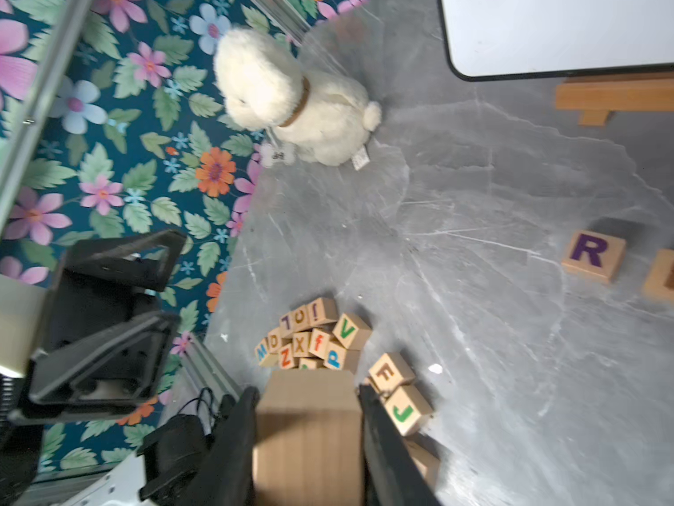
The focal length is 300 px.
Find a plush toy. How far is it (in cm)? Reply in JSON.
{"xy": [320, 112], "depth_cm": 39.9}
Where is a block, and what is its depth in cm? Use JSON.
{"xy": [595, 251], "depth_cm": 22.2}
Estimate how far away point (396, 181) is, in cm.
40.2
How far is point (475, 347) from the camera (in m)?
0.286
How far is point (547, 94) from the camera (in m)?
0.298
